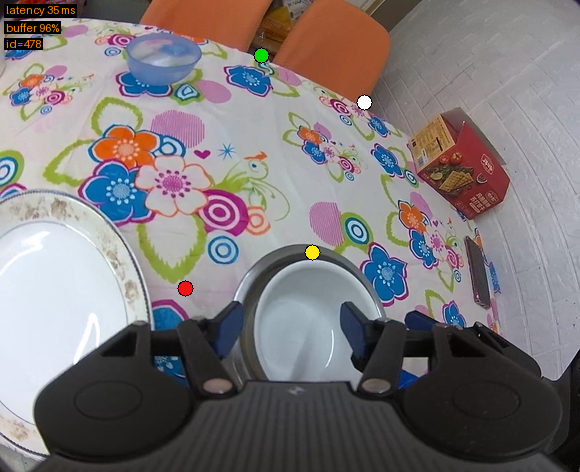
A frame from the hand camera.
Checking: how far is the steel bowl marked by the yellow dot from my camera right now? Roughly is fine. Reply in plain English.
22 cm or so.
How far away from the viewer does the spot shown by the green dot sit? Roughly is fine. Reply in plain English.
I'd say 91 cm.
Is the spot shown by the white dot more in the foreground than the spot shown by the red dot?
nope
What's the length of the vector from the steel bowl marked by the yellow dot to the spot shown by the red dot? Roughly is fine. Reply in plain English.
About 11 cm apart.
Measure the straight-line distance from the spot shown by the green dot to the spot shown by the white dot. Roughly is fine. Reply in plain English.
Close to 47 cm.
